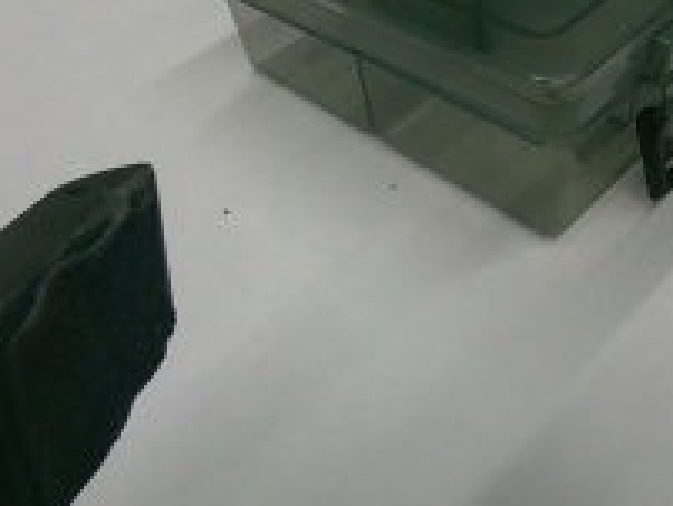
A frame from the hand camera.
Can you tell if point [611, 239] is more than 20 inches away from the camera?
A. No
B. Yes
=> A
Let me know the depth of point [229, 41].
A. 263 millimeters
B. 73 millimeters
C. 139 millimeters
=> A
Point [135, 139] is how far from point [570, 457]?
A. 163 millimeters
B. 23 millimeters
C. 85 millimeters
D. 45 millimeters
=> A
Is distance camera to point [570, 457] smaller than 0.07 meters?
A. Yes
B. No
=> B
